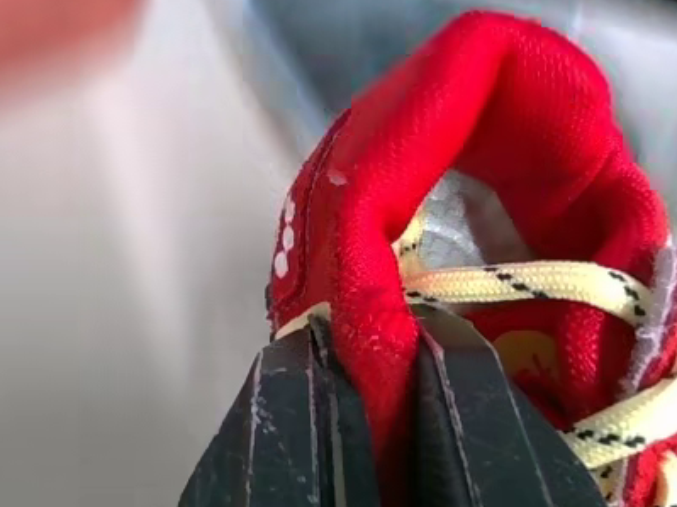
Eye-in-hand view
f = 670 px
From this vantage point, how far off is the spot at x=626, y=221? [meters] 0.103 meters
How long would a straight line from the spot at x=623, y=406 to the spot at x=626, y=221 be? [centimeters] 3.3 centimeters
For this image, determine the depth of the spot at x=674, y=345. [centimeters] 8.7 centimeters
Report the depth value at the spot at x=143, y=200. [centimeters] 20.4 centimeters
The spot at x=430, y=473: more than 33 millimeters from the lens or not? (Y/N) Y
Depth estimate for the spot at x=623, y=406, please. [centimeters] 8.1 centimeters
